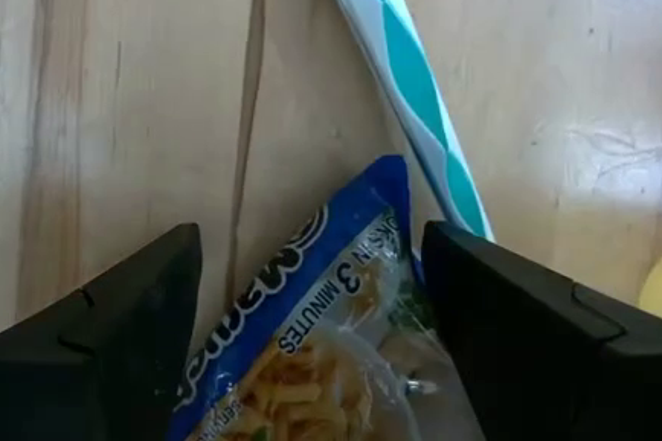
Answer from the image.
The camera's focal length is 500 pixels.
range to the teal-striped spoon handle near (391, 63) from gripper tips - 0.042 metres
